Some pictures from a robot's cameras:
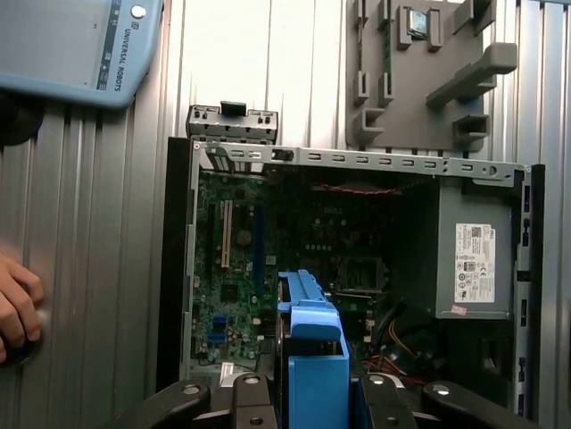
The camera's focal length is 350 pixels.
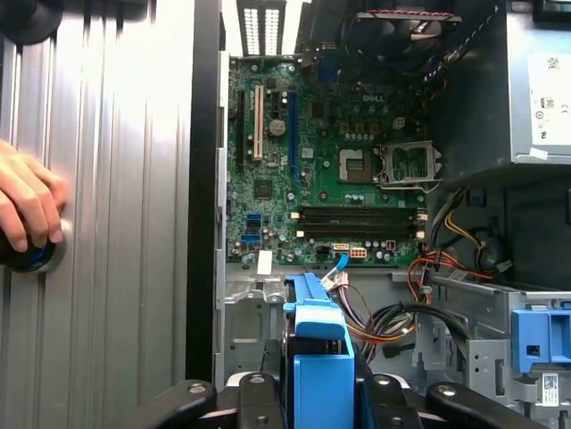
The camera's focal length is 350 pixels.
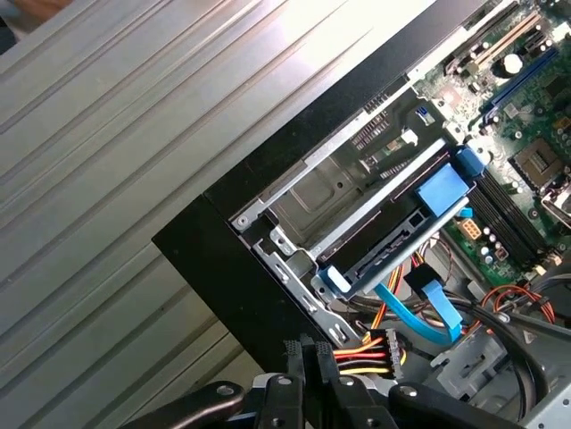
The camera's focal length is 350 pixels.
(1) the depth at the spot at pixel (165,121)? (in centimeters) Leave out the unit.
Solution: 35.5
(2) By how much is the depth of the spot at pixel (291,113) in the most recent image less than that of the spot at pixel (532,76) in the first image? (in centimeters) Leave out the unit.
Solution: 17.0
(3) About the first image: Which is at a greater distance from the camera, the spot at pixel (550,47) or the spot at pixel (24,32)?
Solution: spot at pixel (550,47)
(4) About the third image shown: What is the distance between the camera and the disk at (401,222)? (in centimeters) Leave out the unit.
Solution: 20.7
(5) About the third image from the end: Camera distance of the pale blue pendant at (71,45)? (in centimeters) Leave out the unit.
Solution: 43.1
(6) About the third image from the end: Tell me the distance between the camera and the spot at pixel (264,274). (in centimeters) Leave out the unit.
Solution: 46.2
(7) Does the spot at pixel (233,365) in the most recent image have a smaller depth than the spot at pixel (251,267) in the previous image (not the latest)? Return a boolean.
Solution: True
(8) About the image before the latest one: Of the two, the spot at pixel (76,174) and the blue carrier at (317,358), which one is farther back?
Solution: spot at pixel (76,174)
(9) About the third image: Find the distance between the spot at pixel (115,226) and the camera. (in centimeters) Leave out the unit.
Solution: 34.9
